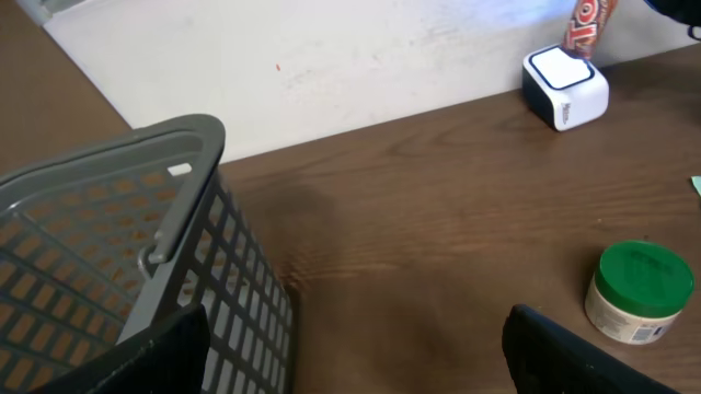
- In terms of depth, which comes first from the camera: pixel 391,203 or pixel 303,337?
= pixel 303,337
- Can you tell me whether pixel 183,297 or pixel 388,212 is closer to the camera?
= pixel 183,297
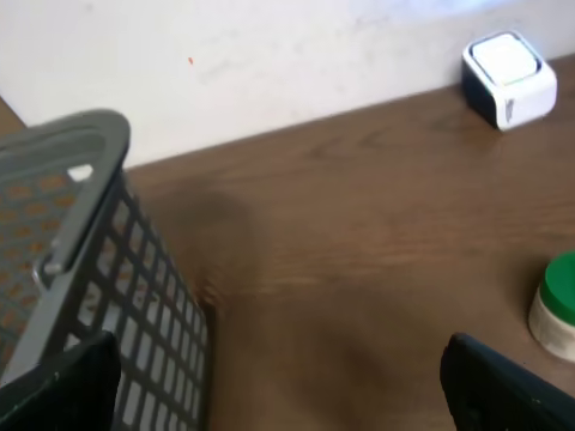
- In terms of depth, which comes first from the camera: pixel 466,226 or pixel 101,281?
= pixel 101,281
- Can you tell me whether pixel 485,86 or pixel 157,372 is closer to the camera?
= pixel 157,372
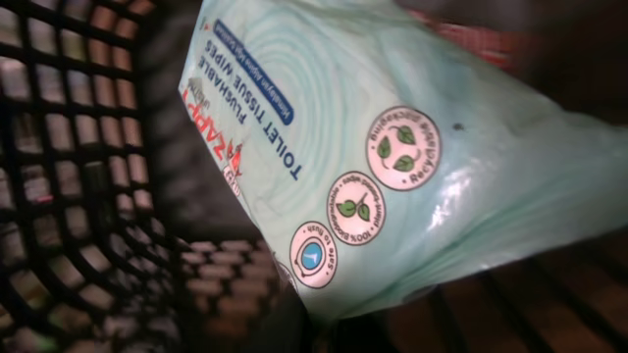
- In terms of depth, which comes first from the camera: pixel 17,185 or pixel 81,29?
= pixel 17,185
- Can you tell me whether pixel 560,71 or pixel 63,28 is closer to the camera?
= pixel 63,28
